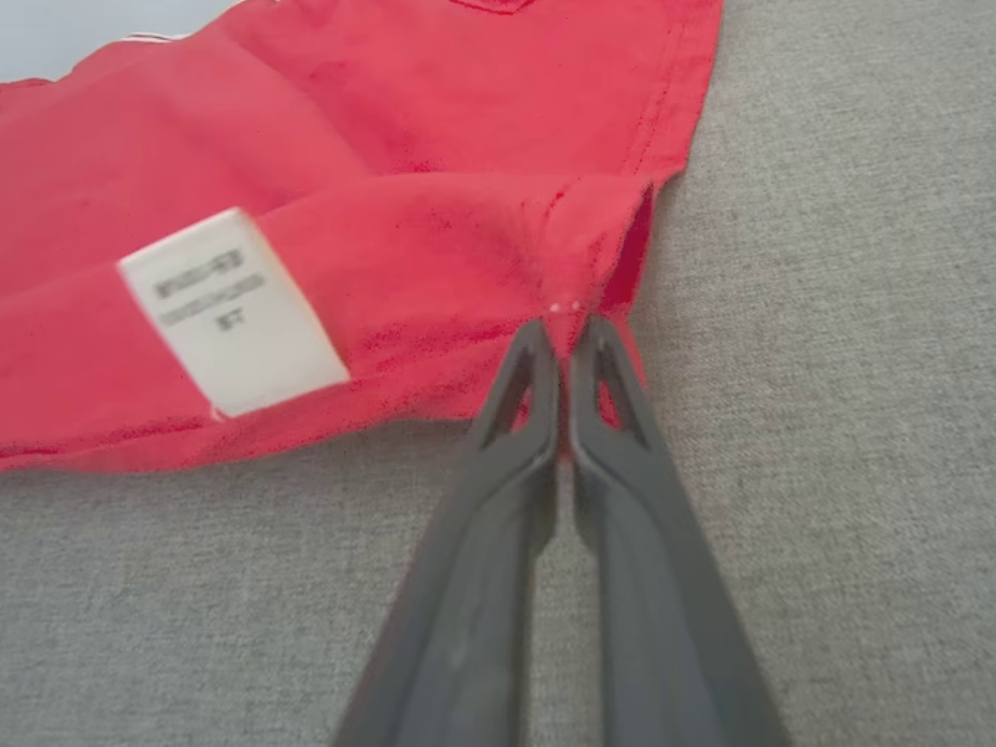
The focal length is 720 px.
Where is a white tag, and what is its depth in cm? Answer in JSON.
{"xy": [214, 288], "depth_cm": 13.9}
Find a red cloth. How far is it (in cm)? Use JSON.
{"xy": [443, 134], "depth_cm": 23.8}
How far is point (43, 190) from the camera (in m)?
0.26
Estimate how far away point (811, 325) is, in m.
0.16
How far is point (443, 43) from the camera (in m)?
0.28
